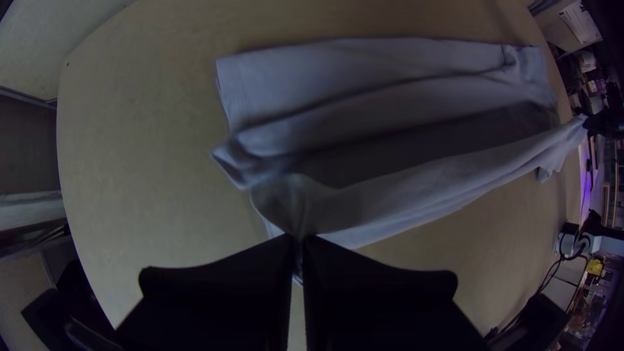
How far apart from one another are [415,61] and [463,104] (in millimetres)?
78

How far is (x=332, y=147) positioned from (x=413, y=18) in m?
0.23

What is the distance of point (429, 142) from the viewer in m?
0.20

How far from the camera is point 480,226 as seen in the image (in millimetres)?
214

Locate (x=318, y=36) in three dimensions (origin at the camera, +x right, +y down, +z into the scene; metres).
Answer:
(0.023, -0.156, 0.211)

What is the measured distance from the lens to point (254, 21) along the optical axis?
0.21m

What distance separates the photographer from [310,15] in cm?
21.2

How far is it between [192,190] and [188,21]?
0.21 meters

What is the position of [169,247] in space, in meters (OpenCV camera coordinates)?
(-0.135, 0.073, 0.202)

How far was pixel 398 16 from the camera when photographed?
0.710ft

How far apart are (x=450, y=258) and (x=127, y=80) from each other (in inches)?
17.94

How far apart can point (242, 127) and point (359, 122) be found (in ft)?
0.35

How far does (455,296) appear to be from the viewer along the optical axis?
21.1 centimetres

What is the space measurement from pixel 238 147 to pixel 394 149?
0.14 meters

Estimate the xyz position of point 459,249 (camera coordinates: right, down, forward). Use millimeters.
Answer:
(198, 87, 212)

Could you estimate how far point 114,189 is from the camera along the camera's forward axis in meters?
0.20

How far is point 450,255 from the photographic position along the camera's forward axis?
8.34 inches

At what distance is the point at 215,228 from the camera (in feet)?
0.67
